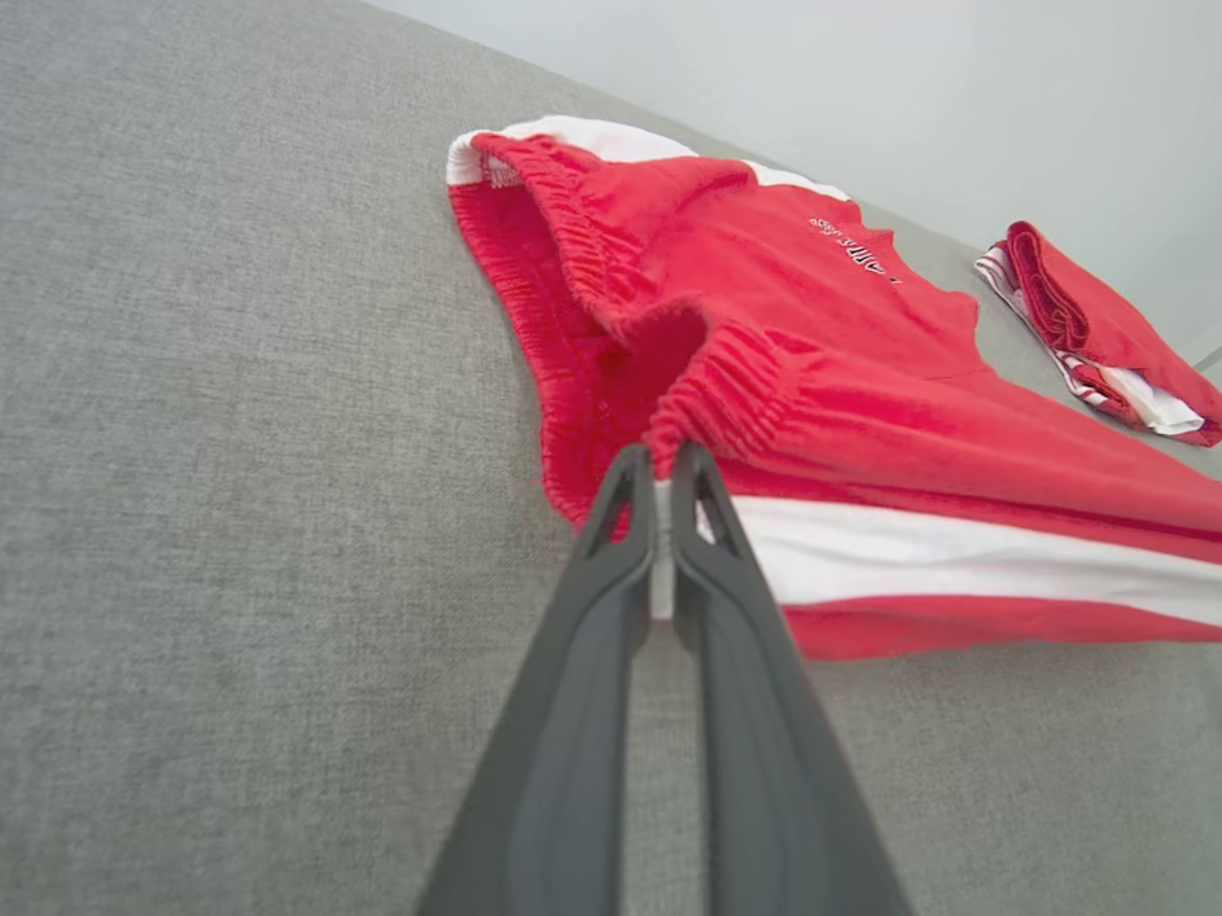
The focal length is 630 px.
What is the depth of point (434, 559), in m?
0.142
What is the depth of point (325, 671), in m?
0.120
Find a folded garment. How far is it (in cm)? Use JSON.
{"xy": [1107, 340], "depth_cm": 37.5}
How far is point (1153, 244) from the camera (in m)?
0.764
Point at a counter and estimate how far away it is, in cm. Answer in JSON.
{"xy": [136, 502], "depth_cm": 11.9}
